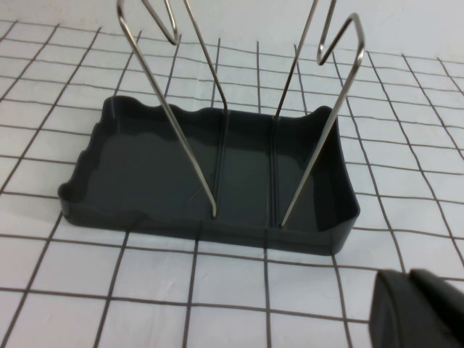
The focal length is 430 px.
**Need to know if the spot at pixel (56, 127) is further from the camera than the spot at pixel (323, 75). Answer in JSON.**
{"answer": false}

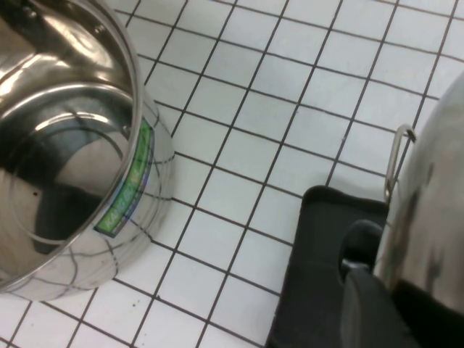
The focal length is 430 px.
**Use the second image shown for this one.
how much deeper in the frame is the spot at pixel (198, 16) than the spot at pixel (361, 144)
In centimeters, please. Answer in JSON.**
{"answer_cm": 7.8}

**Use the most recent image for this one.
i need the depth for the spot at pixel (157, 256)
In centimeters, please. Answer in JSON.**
{"answer_cm": 37.4}

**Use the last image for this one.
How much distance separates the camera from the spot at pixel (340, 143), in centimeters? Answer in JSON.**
{"answer_cm": 38.3}

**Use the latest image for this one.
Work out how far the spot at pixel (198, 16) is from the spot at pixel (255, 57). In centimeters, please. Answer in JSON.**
{"answer_cm": 8.3}

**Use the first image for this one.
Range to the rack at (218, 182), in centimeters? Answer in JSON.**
{"answer_cm": 35.9}

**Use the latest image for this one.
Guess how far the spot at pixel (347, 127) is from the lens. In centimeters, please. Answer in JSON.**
{"answer_cm": 38.7}

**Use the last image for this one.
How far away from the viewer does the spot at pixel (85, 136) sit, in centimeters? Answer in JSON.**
{"answer_cm": 41.9}

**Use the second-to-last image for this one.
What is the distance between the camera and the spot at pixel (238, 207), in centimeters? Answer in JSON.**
{"answer_cm": 33.9}

